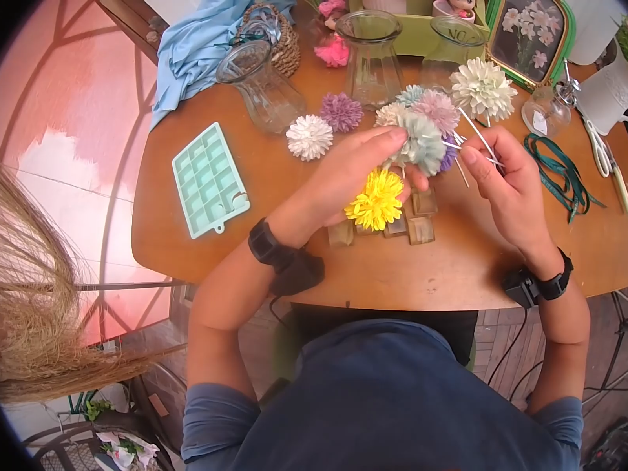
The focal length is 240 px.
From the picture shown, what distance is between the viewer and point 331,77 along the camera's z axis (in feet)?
1.186

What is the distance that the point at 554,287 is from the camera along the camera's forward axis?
168 mm

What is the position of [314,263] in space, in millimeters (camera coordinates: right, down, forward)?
(1, 29, 251)

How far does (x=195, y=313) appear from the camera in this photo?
0.291 meters

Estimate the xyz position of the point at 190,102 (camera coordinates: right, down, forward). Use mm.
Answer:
(-293, -306, 447)

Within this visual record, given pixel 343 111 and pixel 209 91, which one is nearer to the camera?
pixel 343 111

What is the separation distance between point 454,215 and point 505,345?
3.705ft

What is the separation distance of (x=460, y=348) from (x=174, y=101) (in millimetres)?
838

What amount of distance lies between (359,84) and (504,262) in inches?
13.32

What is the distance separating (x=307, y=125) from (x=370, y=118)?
9.6 centimetres

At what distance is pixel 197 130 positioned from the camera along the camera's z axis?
42.1 cm

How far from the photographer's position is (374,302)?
1.003ft

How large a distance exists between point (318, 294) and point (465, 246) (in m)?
0.211

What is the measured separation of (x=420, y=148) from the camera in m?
0.182

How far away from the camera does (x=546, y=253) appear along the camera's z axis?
156 mm

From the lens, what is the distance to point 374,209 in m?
0.219

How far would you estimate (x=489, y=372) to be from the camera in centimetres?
84.0

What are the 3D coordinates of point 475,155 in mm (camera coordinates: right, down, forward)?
(135, -69, 162)

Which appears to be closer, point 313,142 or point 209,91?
point 313,142

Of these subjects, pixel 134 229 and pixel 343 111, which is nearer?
pixel 343 111

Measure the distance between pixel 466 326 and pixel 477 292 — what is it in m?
0.264
